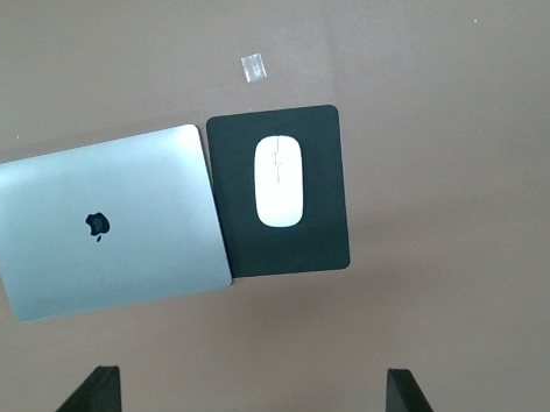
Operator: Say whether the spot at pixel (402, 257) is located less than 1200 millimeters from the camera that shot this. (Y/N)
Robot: Y
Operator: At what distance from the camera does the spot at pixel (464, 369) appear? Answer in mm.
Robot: 588
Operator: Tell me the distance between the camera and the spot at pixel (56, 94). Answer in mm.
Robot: 568
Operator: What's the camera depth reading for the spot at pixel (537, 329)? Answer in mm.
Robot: 572
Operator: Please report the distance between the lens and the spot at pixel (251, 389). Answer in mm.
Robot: 615
